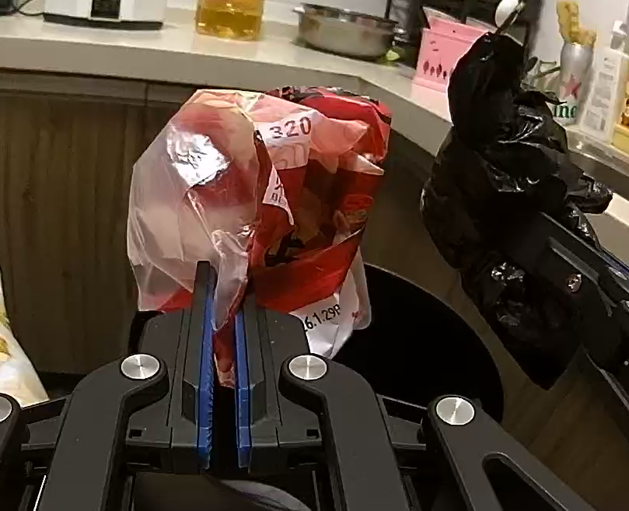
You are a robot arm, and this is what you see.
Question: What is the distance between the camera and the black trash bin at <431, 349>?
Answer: The depth is 339 mm.

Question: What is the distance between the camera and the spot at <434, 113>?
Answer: The depth is 551 mm.

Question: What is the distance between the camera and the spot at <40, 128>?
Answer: The depth is 626 mm.

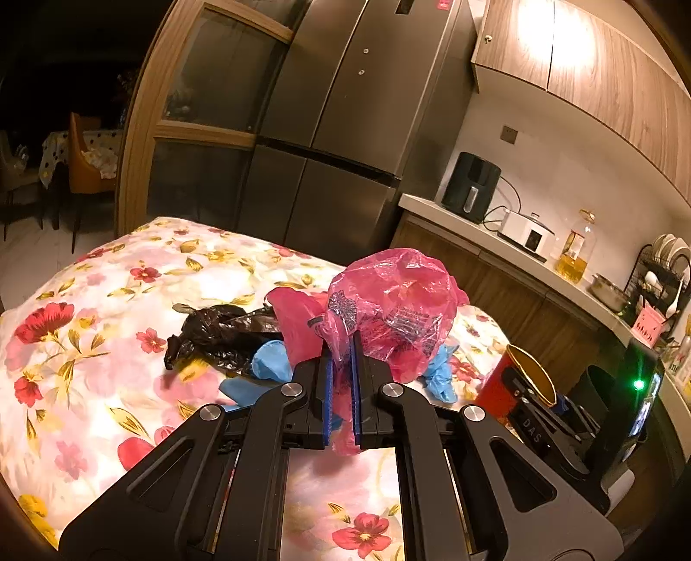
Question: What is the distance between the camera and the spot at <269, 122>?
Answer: The depth is 1009 mm.

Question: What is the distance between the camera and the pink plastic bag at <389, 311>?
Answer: The depth is 120 mm.

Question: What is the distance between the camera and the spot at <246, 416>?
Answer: The depth is 68 mm.

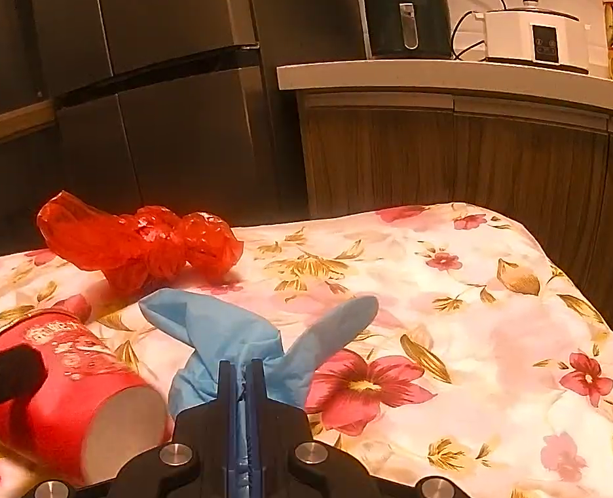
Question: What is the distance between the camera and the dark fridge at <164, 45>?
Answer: The depth is 709 mm.

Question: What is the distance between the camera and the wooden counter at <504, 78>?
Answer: The depth is 574 mm.

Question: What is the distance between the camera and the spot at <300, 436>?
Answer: The depth is 88 mm.

